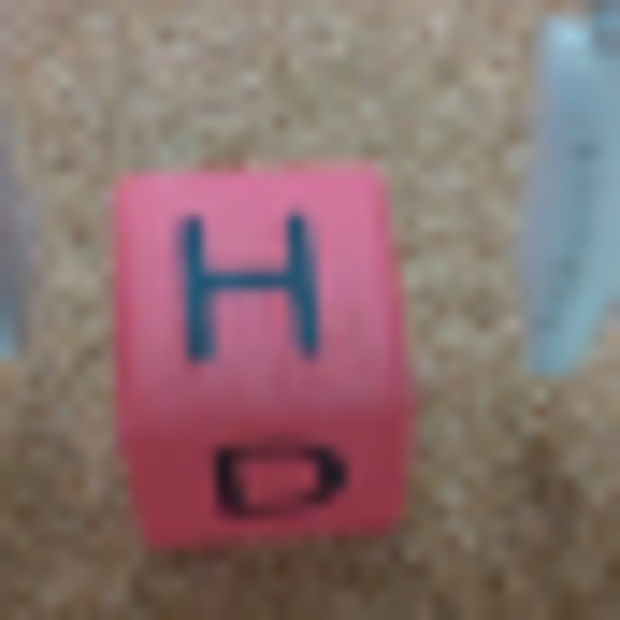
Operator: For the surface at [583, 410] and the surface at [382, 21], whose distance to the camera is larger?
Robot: the surface at [382, 21]
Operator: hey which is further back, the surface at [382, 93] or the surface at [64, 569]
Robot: the surface at [382, 93]
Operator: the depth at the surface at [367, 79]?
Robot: 9.6 in
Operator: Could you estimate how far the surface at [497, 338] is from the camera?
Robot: 8.7 in
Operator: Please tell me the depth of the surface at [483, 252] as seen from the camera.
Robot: 9.0 in
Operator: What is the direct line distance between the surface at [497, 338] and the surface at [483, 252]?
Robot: 0.6 in
